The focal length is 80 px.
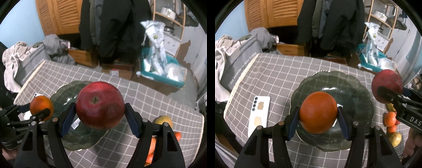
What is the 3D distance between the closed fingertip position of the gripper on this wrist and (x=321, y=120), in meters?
0.04

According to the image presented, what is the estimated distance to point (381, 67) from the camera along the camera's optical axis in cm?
45.3

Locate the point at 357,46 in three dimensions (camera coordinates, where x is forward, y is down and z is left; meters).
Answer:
(0.509, -0.320, -0.315)

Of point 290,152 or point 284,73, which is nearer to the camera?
point 290,152

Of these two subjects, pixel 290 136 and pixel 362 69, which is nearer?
pixel 290 136

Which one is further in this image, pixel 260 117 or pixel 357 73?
pixel 357 73

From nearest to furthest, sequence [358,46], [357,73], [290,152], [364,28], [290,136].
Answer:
[290,136] < [290,152] < [357,73] < [364,28] < [358,46]

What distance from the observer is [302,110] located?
3.87 inches

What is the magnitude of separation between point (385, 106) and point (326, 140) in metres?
0.30

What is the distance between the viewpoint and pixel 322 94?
0.361 feet

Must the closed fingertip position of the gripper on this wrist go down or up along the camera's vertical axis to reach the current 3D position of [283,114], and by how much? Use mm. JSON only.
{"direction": "down", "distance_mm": 52}

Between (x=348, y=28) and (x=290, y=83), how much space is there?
0.55 m

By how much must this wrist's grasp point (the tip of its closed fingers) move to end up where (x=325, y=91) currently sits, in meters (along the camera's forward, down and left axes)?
(0.137, -0.019, -0.026)

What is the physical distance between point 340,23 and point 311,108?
1.615 feet

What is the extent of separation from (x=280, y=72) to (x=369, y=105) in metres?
0.35

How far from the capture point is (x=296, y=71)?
30.7 cm

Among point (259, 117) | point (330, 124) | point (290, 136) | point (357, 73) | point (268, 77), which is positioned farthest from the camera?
point (357, 73)

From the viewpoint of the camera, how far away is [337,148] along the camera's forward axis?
0.502ft

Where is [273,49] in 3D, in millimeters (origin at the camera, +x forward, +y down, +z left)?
(652, -390, 454)

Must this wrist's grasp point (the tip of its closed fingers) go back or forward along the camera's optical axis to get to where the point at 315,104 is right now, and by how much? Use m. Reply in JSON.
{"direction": "back", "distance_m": 0.034}

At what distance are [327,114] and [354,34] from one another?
58.1 cm

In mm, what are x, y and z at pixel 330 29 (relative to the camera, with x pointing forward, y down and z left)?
(379, -342, -72)

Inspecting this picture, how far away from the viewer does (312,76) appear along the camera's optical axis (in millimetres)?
249

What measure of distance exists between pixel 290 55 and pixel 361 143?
0.87 m

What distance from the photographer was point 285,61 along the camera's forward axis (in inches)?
12.50

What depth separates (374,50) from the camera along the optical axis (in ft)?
1.38

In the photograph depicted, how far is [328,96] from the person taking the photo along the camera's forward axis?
11.0cm
